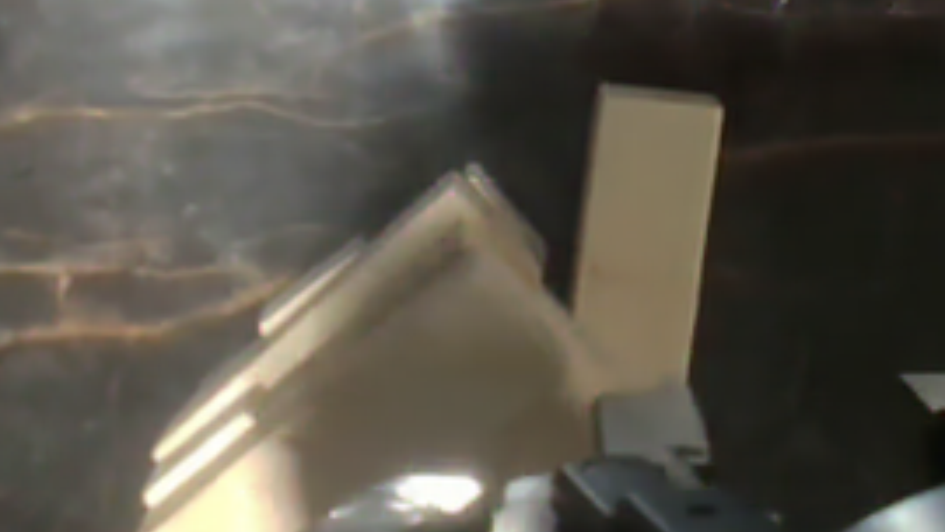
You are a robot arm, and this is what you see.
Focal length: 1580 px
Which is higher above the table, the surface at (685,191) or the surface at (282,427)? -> the surface at (282,427)
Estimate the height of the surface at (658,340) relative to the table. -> 2.9 cm
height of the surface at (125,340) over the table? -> 0.0 cm
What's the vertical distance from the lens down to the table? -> 32.2 cm
